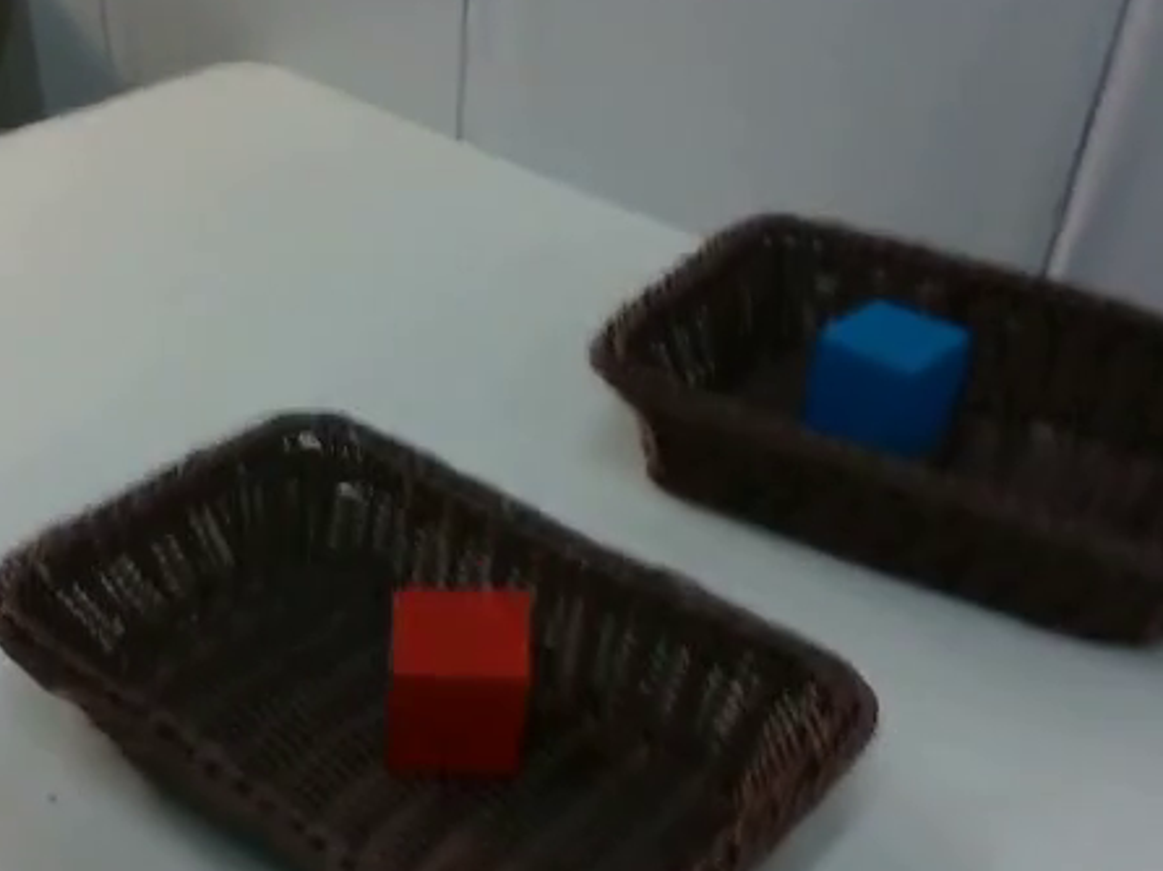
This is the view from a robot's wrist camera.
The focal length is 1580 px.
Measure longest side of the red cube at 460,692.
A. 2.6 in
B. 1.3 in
A. 2.6 in
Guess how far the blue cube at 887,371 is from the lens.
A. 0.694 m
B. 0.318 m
A. 0.694 m
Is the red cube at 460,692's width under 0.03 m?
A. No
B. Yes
A. No
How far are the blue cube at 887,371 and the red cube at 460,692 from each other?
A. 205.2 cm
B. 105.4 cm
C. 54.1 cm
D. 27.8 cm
D. 27.8 cm
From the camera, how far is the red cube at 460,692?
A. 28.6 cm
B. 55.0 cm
B. 55.0 cm
